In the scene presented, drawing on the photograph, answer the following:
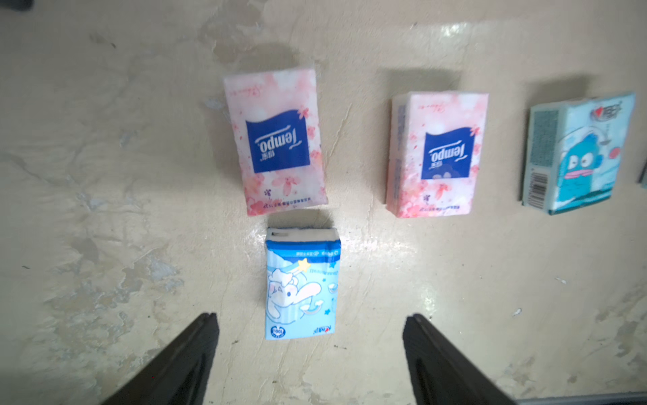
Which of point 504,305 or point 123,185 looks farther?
point 504,305

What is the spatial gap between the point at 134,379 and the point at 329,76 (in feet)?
0.522

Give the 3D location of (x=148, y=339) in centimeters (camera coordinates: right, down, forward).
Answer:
(-13.0, 10.6, 17.9)

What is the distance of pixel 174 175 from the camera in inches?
5.94

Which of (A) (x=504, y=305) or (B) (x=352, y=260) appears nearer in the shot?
(B) (x=352, y=260)

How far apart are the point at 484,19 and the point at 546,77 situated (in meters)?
0.065

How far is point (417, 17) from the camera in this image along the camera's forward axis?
14.5 centimetres

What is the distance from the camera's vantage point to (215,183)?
0.510 feet

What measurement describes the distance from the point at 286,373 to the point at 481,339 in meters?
0.193

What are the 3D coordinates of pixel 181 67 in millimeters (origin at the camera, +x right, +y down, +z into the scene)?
(-79, -72, 136)

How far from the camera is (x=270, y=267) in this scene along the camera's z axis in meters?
0.148

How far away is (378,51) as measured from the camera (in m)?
0.147

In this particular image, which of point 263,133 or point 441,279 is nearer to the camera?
point 263,133

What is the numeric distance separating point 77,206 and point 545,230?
0.364m

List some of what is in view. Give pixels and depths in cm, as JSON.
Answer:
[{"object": "light blue packet", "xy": [301, 283], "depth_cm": 14.9}, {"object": "teal packet", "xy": [577, 151], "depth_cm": 14.9}, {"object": "pink packet", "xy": [278, 140], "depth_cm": 12.3}, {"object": "bare table", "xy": [105, 175], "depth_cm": 14.6}]

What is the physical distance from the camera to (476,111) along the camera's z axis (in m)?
0.135

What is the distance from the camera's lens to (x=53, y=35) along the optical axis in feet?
0.409

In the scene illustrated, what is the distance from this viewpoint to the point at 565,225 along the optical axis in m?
0.201
